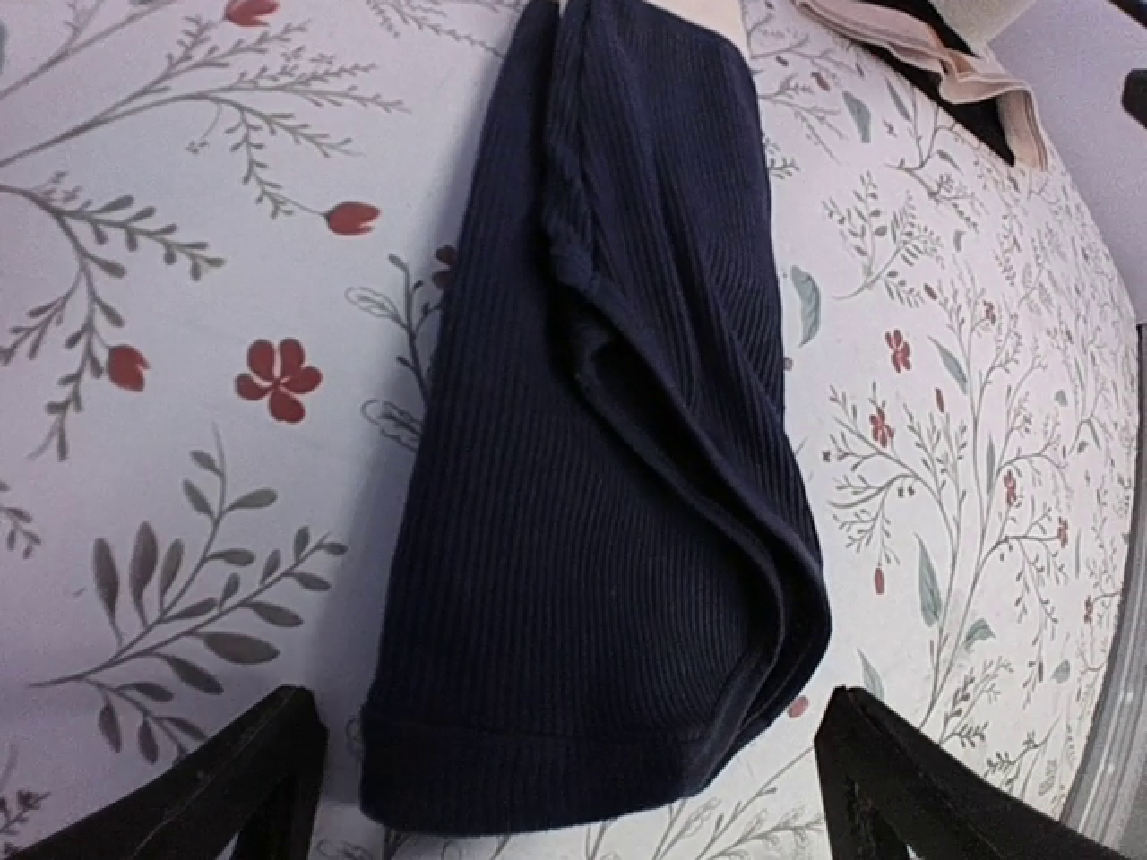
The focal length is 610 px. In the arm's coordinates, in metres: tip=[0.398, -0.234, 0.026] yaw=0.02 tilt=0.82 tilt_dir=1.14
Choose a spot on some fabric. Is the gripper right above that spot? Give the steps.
Fabric: pixel (606, 608)
Where the gripper would land: (538, 714)
Error right in the image ≈ 0.014 m
Error up in the image ≈ 0.021 m
Image right, in the arm's axes = (cos(yaw), sin(yaw)) = (cos(0.02), sin(0.02)) = (1.000, 0.020)
Image up, in the arm's axes = (-sin(yaw), cos(yaw)) = (-0.020, 1.000)
Move = error right × image right + error up × image up = 0.014 × (1.000, 0.020) + 0.021 × (-0.020, 1.000) = (0.014, 0.021) m
New position = tip + move = (0.398, -0.234) + (0.014, 0.021) = (0.412, -0.213) m
Distance to move = √(0.014² + 0.021²) = 0.025 m
Lined up (within 0.02 m)? 0.025 ≥ 0.02, so no
